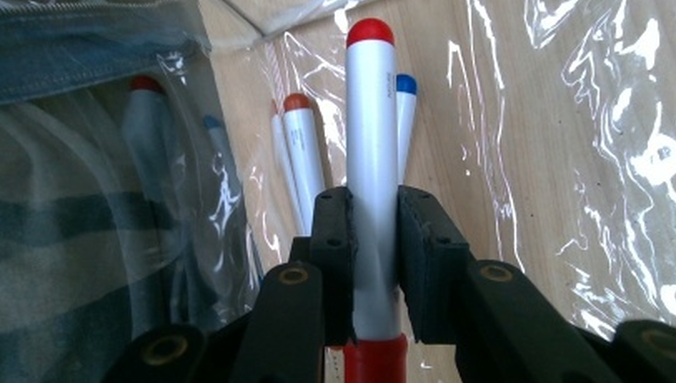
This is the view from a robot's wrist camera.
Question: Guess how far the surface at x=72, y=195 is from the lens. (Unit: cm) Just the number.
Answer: 20.7

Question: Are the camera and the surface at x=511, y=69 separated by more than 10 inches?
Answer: No.

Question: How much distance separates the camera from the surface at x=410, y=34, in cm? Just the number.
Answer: 18.2

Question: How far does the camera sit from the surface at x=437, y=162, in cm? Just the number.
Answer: 18.3

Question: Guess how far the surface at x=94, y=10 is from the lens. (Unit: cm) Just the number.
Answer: 23.5

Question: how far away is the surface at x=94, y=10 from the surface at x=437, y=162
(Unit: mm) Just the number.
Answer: 238

